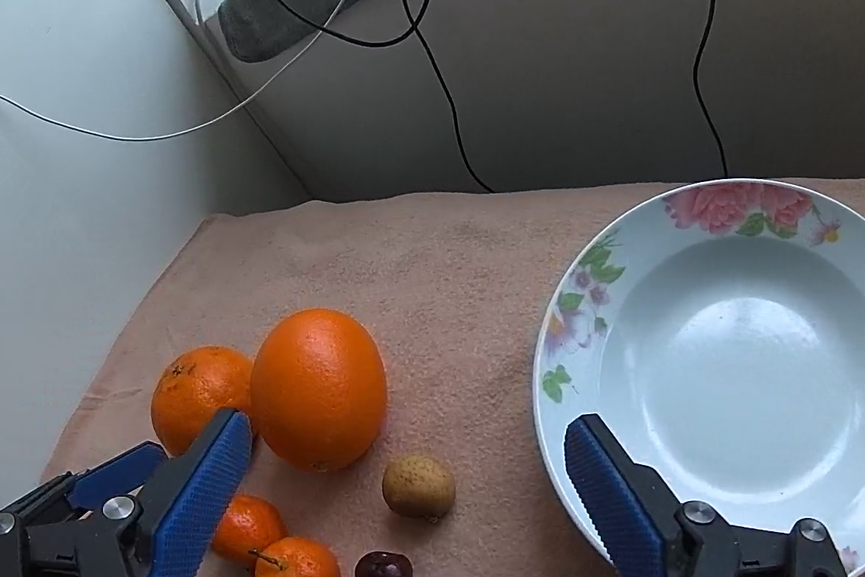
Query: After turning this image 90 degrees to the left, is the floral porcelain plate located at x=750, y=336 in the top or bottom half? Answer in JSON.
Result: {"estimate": "top"}
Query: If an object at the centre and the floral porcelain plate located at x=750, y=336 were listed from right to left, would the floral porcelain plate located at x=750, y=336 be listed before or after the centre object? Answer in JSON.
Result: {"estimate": "before"}
